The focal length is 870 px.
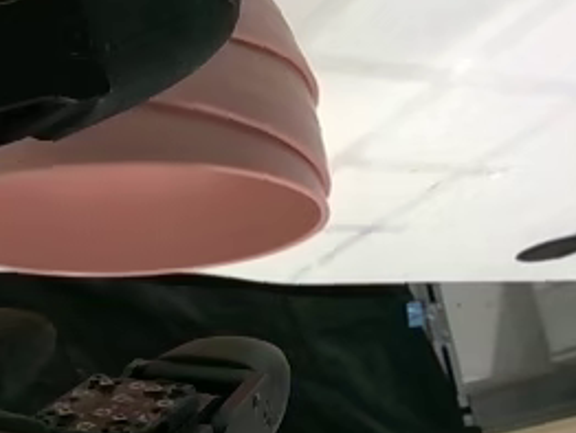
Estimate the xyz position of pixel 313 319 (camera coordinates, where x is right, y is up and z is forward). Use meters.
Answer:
(0.027, -0.123, 1.047)

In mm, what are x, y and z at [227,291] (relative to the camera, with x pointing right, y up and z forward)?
(-69, -84, 971)

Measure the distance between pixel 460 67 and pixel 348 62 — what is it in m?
0.053

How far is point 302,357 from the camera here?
102.7 cm

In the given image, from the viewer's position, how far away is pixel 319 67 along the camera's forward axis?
0.390 meters

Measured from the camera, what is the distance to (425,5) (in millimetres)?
356

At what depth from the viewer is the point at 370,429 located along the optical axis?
1073mm

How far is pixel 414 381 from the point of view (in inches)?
44.50

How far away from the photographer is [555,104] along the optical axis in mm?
461

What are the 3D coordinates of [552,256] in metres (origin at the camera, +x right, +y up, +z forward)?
(0.203, -0.032, 0.723)

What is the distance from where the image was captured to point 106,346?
0.877m

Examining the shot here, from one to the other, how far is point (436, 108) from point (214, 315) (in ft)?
1.834

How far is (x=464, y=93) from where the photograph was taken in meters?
0.430

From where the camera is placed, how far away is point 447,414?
1150mm
